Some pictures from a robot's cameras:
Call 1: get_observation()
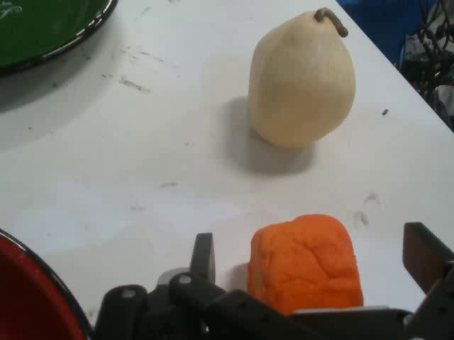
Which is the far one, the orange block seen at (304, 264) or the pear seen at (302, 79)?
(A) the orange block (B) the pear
(B)
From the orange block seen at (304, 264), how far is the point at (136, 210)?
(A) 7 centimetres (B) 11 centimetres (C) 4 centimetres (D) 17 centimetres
(B)
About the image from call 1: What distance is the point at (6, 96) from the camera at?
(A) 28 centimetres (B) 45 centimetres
(A)
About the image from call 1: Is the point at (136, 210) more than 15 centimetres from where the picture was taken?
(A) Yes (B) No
(A)
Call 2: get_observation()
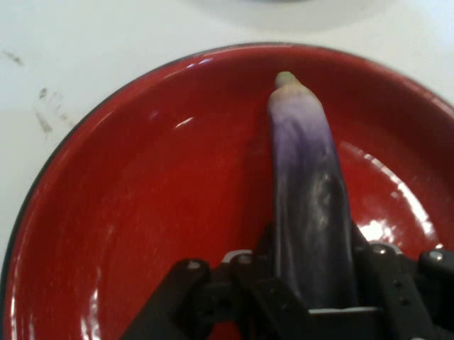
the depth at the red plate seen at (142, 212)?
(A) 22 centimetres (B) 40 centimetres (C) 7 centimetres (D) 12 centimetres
(A)
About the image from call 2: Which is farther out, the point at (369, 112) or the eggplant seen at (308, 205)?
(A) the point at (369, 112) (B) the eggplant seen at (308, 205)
(A)
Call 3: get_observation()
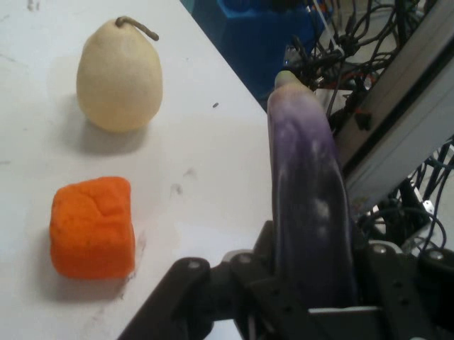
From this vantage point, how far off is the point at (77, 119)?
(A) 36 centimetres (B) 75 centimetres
(A)
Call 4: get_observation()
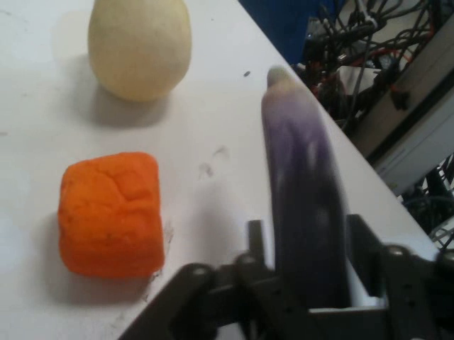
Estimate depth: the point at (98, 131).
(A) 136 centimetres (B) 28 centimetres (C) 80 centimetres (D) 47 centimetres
(B)
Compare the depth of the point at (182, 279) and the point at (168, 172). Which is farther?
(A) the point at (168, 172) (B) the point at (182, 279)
(A)
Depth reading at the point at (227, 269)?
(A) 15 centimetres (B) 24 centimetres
(A)
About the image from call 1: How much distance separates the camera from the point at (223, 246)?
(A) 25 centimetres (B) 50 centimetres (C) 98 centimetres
(A)
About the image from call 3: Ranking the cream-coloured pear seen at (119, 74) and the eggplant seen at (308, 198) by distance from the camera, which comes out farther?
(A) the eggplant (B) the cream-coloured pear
(B)
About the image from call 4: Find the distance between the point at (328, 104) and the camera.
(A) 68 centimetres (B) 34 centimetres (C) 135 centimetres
(A)
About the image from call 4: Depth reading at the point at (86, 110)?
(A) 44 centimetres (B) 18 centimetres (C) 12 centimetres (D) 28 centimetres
(D)
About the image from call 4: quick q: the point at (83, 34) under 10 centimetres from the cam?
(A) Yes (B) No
(B)
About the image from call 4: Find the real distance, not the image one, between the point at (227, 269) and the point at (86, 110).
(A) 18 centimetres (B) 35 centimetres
(A)
